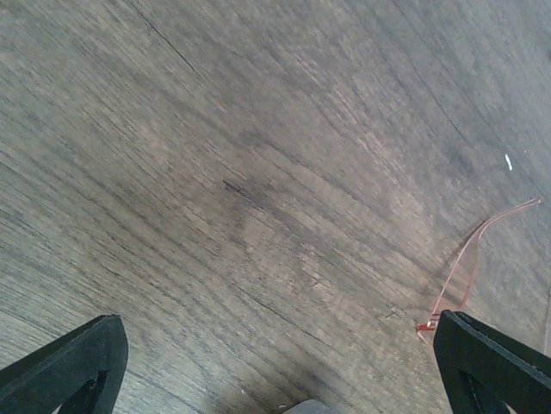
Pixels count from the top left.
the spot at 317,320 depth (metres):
0.195
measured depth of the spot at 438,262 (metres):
0.243
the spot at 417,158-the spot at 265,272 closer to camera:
spot at 265,272
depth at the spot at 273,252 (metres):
0.187
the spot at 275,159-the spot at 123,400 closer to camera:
spot at 123,400
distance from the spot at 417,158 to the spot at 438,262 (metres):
0.077
